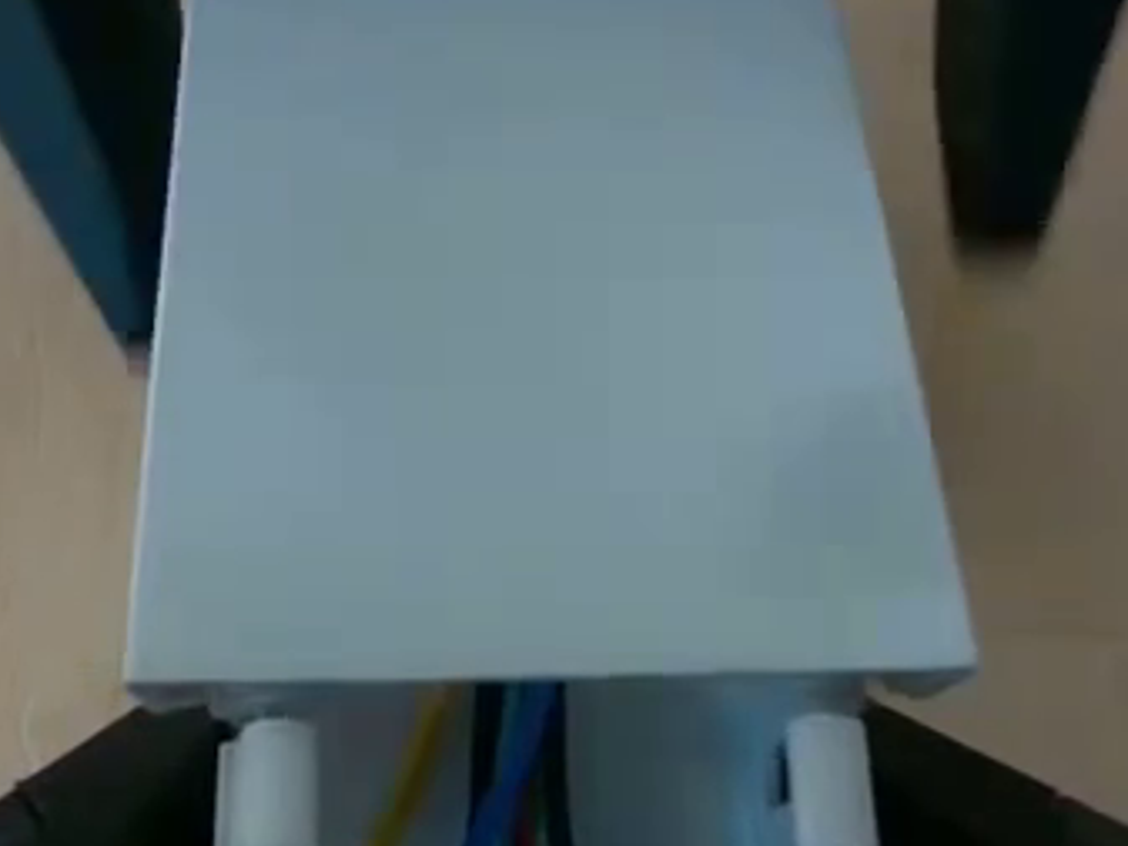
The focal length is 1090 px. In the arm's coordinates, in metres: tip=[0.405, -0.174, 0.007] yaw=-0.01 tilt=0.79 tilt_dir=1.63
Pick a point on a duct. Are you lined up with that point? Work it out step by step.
Duct: pixel (533, 339)
Spot straight below the gripper: (504, 704)
Offset right in the image: about 0.002 m
Offset up in the image: about 0.011 m
Image right, in the arm's axes = (cos(yaw), sin(yaw)) = (cos(-0.01), sin(-0.01)) = (1.000, -0.010)
Image up, in the arm's axes = (-sin(yaw), cos(yaw)) = (0.010, 1.000)
Move = offset right * image right + offset up * image up = 0.002 * (1.000, -0.010) + 0.011 * (0.010, 1.000) = (0.002, 0.011) m
New position = tip + move = (0.405, -0.174) + (0.002, 0.011) = (0.407, -0.163) m
Distance to move = sqrt(0.002^2 + 0.011^2) = 0.011 m
Lined up (within 0.02 m)? 0.011 < 0.02, so yes
